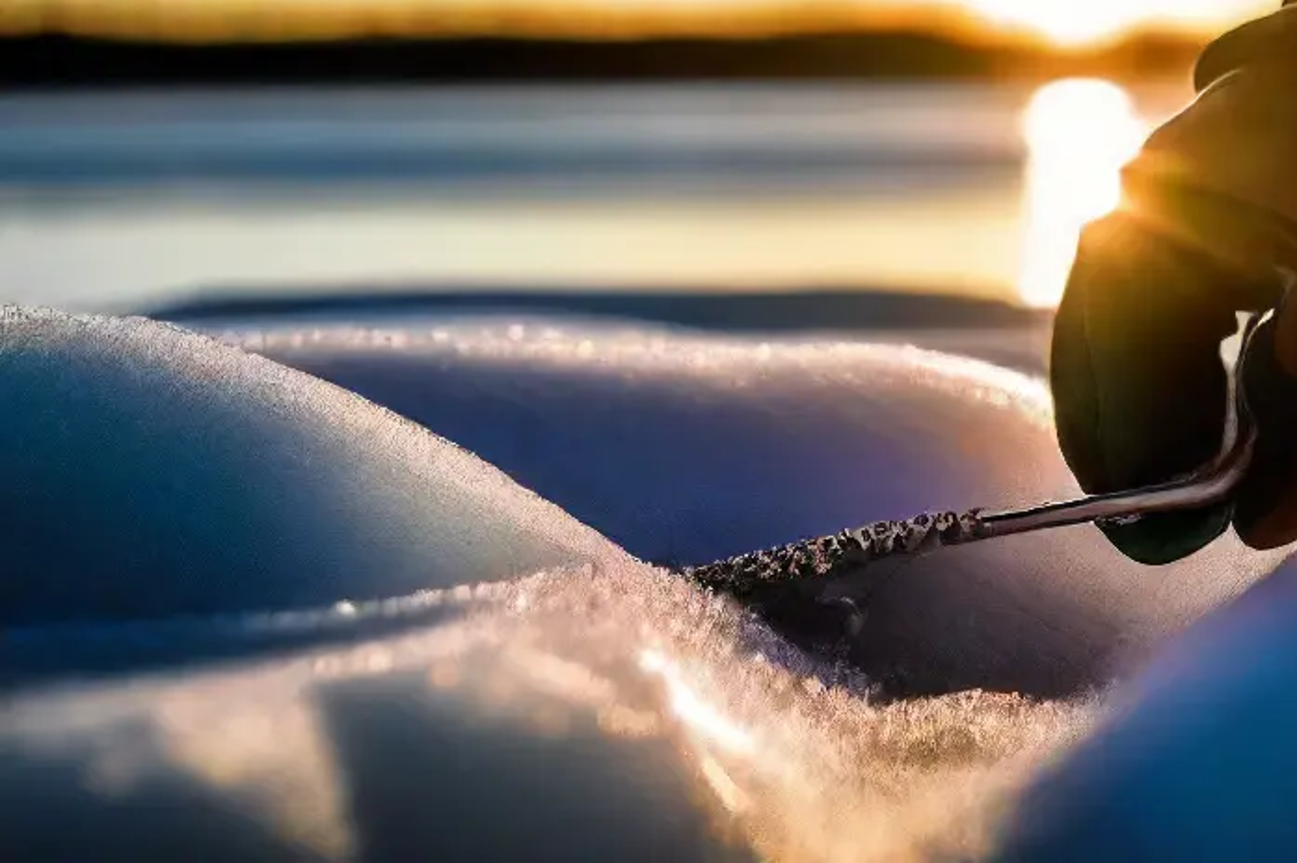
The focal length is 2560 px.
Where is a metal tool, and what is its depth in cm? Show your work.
Location: (990, 523)
Edges: (706, 584), (1255, 449)
Size in pixels = sqrt((1255 - 706)^2 + (584 - 449)^2) = 565 px
Actual size ≈ 13.7 cm
Depth = focal length * actual size / size in pixels = 2560 * 13.7 / 565 = 62.1 cm
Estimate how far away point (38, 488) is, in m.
0.567
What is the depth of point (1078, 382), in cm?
61.7
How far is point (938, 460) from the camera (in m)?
0.746
